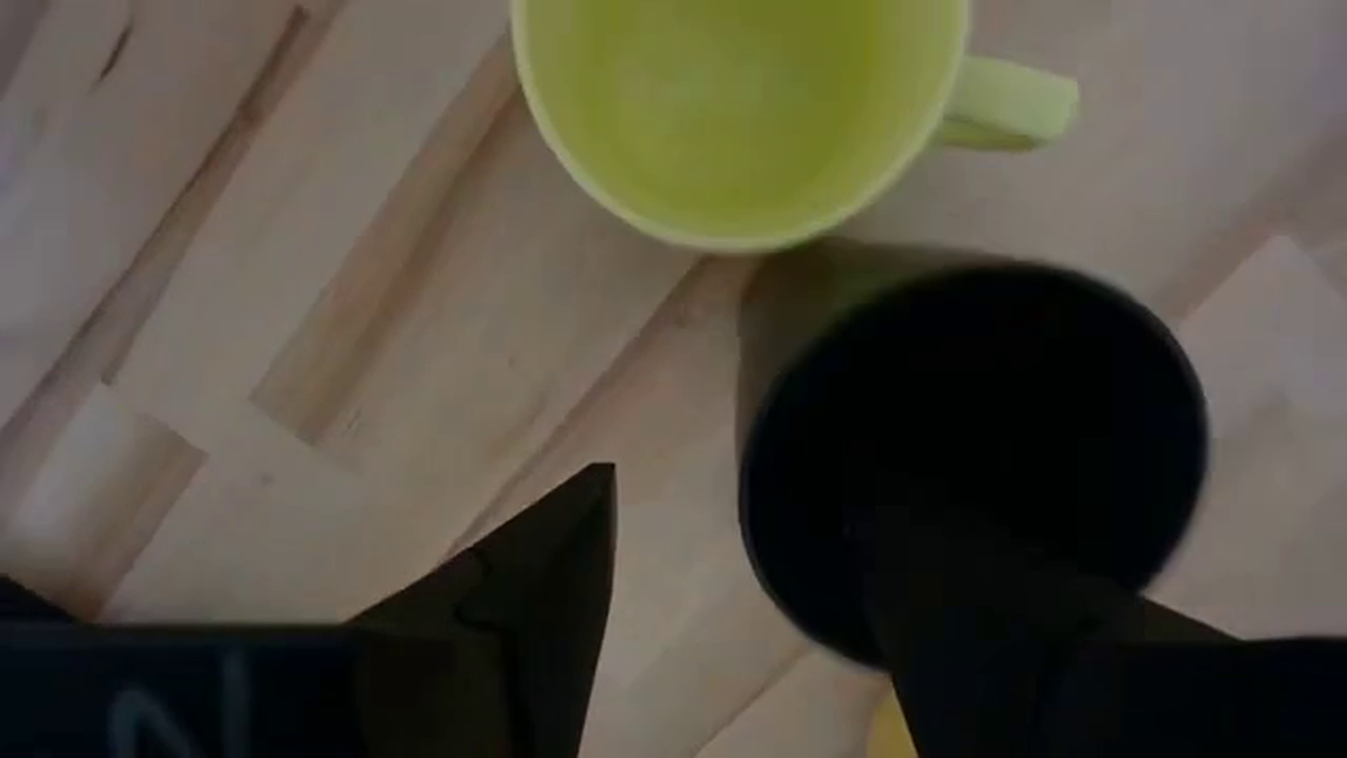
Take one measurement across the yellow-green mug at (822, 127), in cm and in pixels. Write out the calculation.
Physical size ≈ 10.6 cm
Opposite edges: (539, 127), (1066, 127)
Apparent size = 1066 - 539 = 527 px
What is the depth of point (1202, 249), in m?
0.222
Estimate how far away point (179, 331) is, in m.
0.237
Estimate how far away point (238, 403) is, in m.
0.245
